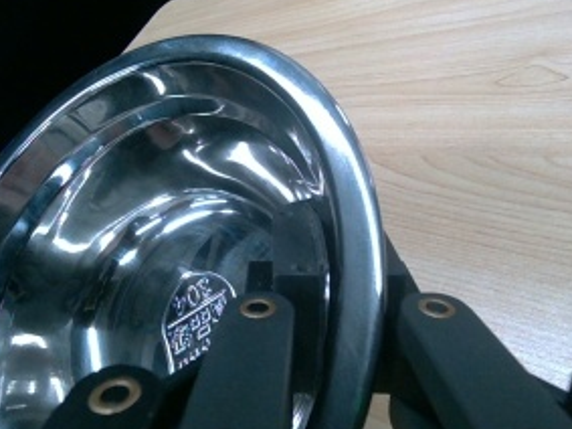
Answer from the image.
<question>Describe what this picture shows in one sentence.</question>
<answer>A black gripper holds the rim of a shiny metal bowl over a light wood-grain surface.</answer>
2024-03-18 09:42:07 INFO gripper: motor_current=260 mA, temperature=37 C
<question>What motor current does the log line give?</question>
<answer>260 mA</answer>
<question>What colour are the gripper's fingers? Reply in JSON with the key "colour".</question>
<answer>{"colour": "black"}</answer>
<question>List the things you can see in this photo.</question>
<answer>Metal bowl, gripper, wood-grain surface</answer>
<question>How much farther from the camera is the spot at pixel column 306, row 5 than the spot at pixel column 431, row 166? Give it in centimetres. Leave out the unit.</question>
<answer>16.8</answer>
